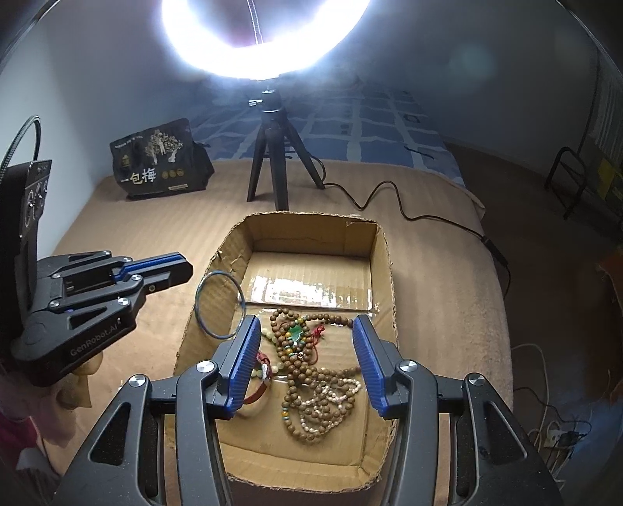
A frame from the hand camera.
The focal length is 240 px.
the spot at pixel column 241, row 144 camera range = 0.579 metres.
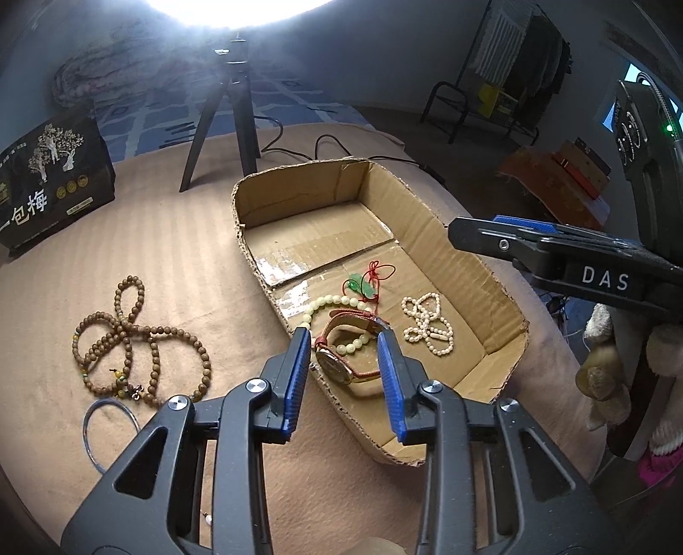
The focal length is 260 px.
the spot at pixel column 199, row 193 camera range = 0.289 metres.
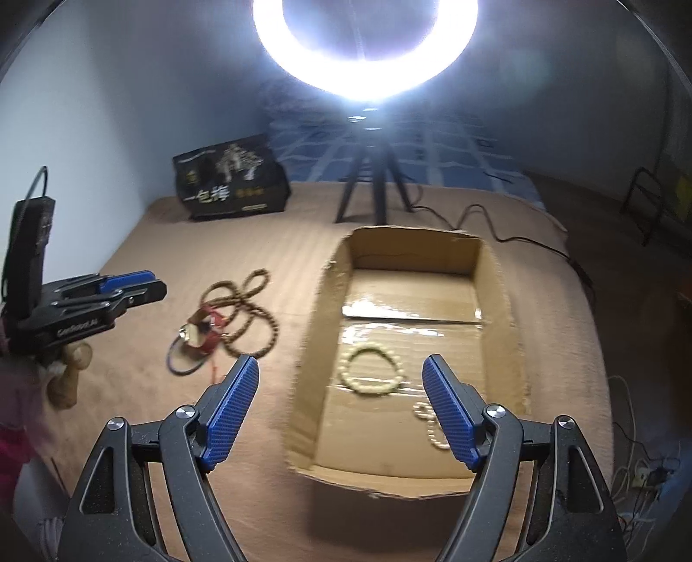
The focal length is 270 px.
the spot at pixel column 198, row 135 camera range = 0.706 metres.
